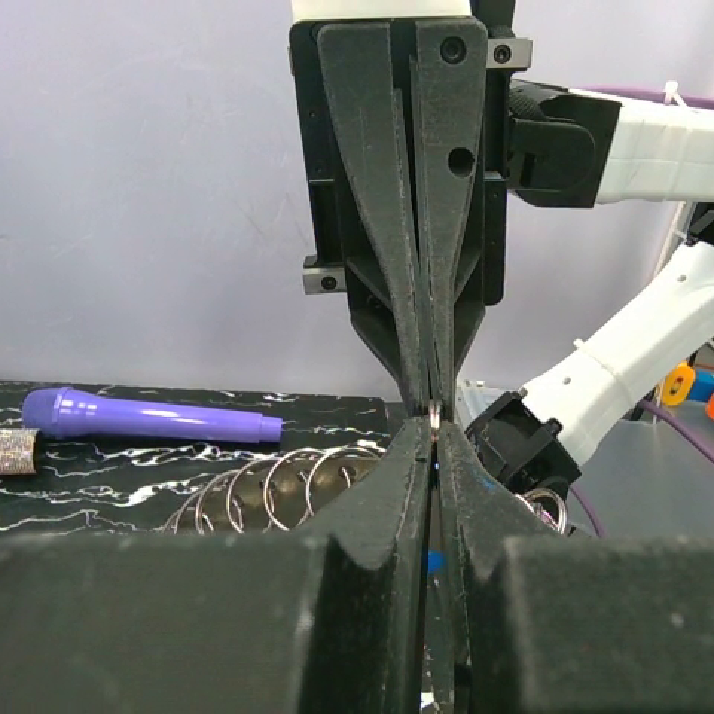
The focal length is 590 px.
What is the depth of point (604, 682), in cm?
2.9
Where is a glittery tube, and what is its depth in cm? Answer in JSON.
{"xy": [3, 449], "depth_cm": 49.0}
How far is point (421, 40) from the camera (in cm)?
16.8
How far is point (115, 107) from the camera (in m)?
0.528
